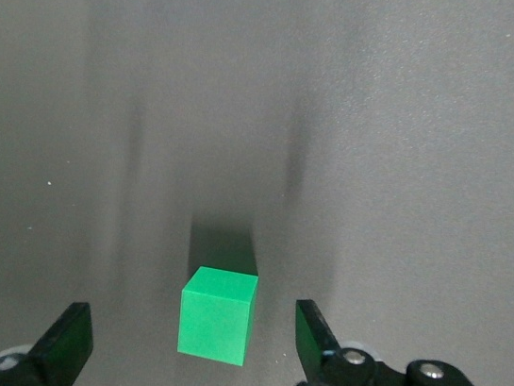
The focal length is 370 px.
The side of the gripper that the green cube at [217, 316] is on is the right.
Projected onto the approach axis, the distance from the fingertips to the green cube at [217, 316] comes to 15 millimetres.
